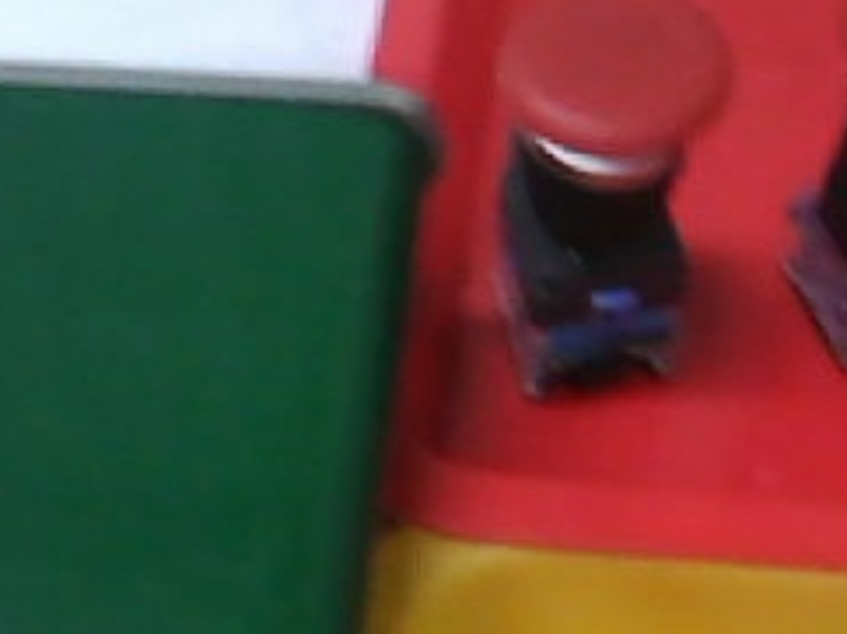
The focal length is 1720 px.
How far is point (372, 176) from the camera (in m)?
0.281
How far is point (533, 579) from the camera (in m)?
0.295
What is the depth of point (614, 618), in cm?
30.1
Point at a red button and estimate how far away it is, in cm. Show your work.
Pixel: (614, 71)
Endpoints: (502, 70), (729, 70)
Size in the image = 729 - 502 = 227 px
Actual size ≈ 3.7 cm
Distance from the camera = focal length × actual size / size in the image = 1720 × 3.7 / 227 = 28.0 cm
